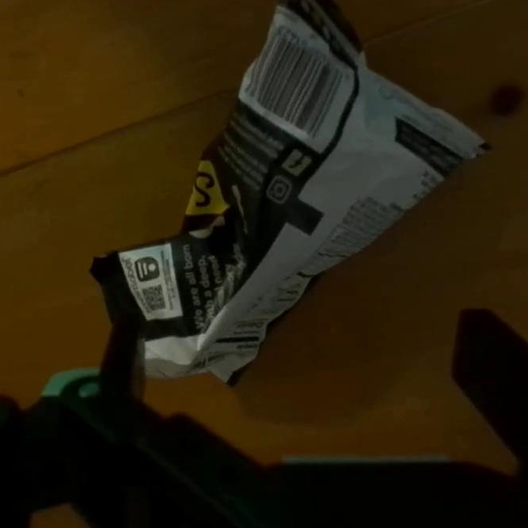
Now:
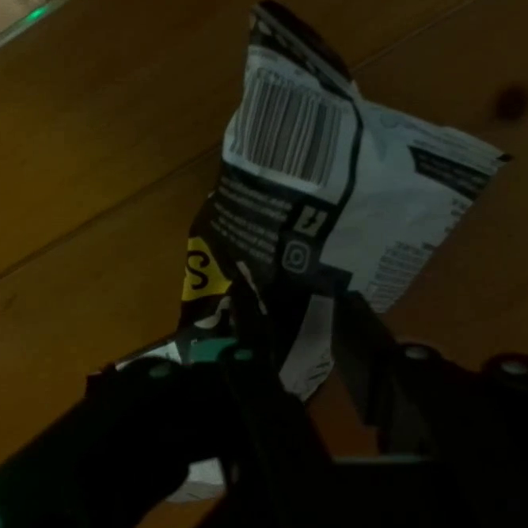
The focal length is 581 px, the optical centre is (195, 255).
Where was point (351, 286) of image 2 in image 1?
[320, 224]
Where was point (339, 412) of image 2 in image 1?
[298, 336]
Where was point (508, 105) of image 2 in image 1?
[502, 101]
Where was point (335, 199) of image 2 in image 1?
[320, 149]
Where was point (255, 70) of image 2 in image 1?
[277, 26]
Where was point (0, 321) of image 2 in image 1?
[28, 201]
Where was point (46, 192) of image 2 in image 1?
[87, 97]
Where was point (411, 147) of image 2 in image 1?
[397, 119]
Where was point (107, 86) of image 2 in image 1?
[157, 13]
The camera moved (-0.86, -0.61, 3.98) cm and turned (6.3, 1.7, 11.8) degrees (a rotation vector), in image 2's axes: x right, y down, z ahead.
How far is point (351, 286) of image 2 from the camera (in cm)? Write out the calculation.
In image 1: (320, 224)
Lens distortion: small
Corrected for the turn = (320, 224) rotated by (-6.3, -1.7, -11.8) degrees = (300, 265)
Shift in x = 300 - 351 = -51 px
Pixels from centre = 300 - 195 = 105 px
Depth = (focal length * move right - pixels from centre * move ahead) / shift = (581 * (-0.86) - 105 * 3.98) / (-51) = (-499.66 - 417.9) / (-51) = -917.56 / (-51) = 18.0 cm
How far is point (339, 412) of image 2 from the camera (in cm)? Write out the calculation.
In image 1: (298, 336)
Lens distortion: small
Corrected for the turn = (298, 336) rotated by (-6.3, -1.7, -11.8) degrees = (303, 380)
Shift in x = 303 - 339 = -36 px
Pixels from centre = 303 - 195 = 108 px
Depth = (focal length * move right - pixels from centre * move ahead) / shift = (581 * (-0.86) - 108 * 3.98) / (-36) = (-499.66 - 429.84) / (-36) = -929.5 / (-36) = 25.8 cm
